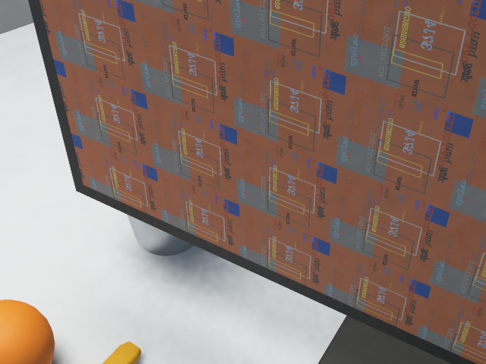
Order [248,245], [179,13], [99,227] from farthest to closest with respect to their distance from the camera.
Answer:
[99,227]
[248,245]
[179,13]

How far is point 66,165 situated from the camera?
2.168 feet

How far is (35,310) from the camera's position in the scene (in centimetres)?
50.7

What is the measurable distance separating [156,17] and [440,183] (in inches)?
5.98

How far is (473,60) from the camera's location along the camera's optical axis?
11.67 inches

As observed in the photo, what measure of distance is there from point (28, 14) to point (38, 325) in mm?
407

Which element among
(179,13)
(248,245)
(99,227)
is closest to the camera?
(179,13)

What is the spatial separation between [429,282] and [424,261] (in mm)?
15

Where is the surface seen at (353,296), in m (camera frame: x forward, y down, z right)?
(0.434, 0.063, 0.061)

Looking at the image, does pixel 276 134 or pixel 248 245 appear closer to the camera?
pixel 276 134

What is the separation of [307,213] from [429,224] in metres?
0.068

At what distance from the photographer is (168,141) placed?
1.415 ft

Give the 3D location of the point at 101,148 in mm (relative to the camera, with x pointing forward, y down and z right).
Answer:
(472, -20, -85)

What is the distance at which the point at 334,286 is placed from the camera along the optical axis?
17.23 inches

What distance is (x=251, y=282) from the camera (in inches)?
22.57

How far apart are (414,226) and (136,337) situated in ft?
0.806

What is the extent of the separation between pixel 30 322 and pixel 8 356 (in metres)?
0.025

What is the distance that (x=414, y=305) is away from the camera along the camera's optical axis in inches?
16.20

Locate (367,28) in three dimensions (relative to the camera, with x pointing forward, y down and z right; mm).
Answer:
(312, -61, 49)

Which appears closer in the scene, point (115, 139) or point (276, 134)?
point (276, 134)

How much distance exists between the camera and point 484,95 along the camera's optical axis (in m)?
0.304

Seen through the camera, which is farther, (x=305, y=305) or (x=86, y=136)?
(x=305, y=305)

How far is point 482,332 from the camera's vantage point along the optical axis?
15.60 inches
